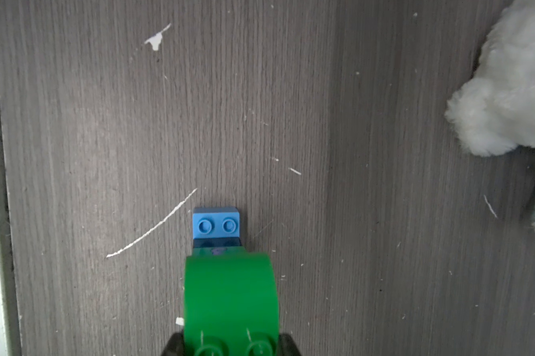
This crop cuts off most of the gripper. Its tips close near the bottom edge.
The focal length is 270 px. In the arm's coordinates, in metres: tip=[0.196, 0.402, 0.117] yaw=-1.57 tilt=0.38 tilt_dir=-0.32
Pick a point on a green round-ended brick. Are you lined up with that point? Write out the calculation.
Green round-ended brick: pixel (231, 296)
Going straight down, the gripper lands at: (238, 346)
Offset right in the picture ≈ -0.003 m
Offset up in the picture ≈ 0.019 m
Picture right, in the arm's axes = (cos(yaw), sin(yaw)) = (cos(-1.57), sin(-1.57)) = (0.001, -1.000)
Picture up, in the arm's axes = (-sin(yaw), cos(yaw)) = (1.000, 0.001)
Move = offset right × picture right + offset up × picture up = -0.003 × (0.001, -1.000) + 0.019 × (1.000, 0.001) = (0.019, 0.003) m
New position = tip + move = (0.196, 0.402) + (0.019, 0.003) = (0.215, 0.405) m
Distance to move = √(0.019² + 0.003²) = 0.019 m
Lined up (within 0.02 m)? 0.019 < 0.02, so yes
